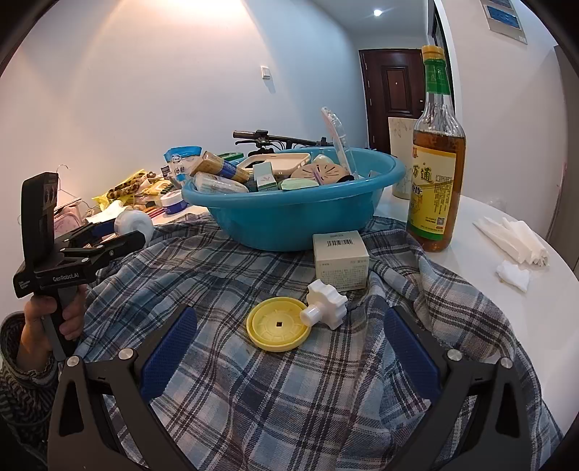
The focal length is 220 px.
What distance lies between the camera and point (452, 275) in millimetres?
160

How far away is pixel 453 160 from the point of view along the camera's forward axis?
186 mm

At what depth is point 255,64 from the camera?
3.594 ft

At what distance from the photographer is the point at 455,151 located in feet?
0.594

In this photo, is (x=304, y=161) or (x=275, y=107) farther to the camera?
(x=275, y=107)

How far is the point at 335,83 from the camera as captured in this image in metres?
2.107

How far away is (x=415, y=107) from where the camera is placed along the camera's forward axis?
2791 mm

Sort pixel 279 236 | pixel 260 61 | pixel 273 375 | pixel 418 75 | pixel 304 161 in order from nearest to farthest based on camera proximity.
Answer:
pixel 273 375
pixel 279 236
pixel 304 161
pixel 260 61
pixel 418 75

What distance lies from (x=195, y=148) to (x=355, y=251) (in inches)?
20.47

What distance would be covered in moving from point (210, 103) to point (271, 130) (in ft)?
1.789

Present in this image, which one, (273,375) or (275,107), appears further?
(275,107)

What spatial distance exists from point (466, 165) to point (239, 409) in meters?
1.625

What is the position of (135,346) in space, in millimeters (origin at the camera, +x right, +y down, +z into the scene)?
(-165, 112, 180)

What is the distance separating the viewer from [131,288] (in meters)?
0.267

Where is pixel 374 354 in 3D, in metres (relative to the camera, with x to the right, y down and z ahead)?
(0.055, 0.070, 0.120)

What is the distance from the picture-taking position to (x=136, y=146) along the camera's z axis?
0.697 meters

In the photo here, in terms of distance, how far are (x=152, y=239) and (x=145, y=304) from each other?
156 mm

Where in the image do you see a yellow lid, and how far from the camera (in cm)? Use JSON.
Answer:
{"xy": [278, 323], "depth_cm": 19.4}
